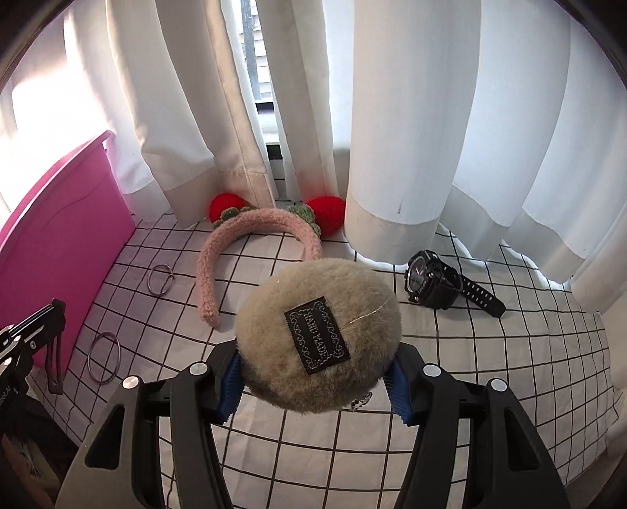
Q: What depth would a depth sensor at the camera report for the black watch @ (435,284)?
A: about 20.5 cm
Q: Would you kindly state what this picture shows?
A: The picture shows a gripper grasping a fluffy round object over a grid-patterned surface, with several accessories and pale curtains behind it.
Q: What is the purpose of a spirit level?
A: A spirit level is used to check whether a surface is perfectly horizontal or vertical.
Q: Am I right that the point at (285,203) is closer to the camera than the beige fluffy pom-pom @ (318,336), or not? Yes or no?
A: no
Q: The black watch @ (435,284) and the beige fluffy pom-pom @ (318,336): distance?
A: about 16.5 cm
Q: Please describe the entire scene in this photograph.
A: A robotic gripper holds a round, fluffy beige object with a black label above a white surface marked with a dark grid. A fuzzy headband with red decorations, a black watch and two rings lie on the surface. Pale curtains hang in the background, and a bright pink container stands on the left.
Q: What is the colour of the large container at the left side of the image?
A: The container is bright pink.
